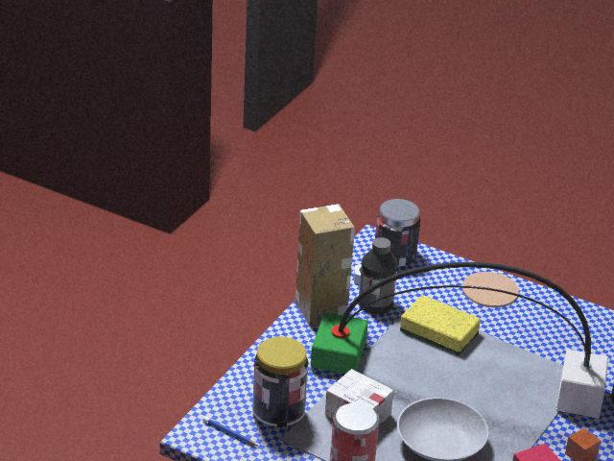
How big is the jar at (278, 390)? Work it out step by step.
True size ≈ 13.6 cm
Opposite edges: (277, 425), (282, 336)
Size in the image = √((282 − 277)² + (425 − 336)²) = 89 px
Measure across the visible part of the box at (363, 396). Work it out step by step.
True size ≈ 10.2 cm
Opposite edges: (326, 391), (392, 400)
Size in the image = √((392 − 326)² + (400 − 391)²) = 67 px
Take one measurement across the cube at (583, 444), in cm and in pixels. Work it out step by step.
True size ≈ 4.9 cm
Opposite edges: (567, 441), (599, 448)
Size in the image = √((599 − 567)² + (448 − 441)²) = 33 px
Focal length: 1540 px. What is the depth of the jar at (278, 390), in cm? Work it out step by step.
Depth = focal length × true size ÷ size in the image = 1540 × 13.6 ÷ 89 = 235.3 cm
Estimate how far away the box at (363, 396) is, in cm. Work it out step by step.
Depth = focal length × true size ÷ size in the image = 1540 × 10.2 ÷ 67 = 234.4 cm
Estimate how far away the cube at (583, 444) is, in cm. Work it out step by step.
Depth = focal length × true size ÷ size in the image = 1540 × 4.9 ÷ 33 = 228.7 cm
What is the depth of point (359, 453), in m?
2.19
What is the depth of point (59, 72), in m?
3.88
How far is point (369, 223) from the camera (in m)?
4.05
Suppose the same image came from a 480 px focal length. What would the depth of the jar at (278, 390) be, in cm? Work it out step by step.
Depth = focal length × true size ÷ size in the image = 480 × 13.6 ÷ 89 = 73.3 cm
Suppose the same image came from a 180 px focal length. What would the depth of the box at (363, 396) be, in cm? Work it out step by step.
Depth = focal length × true size ÷ size in the image = 180 × 10.2 ÷ 67 = 27.4 cm
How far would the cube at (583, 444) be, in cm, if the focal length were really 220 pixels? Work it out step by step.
Depth = focal length × true size ÷ size in the image = 220 × 4.9 ÷ 33 = 32.7 cm
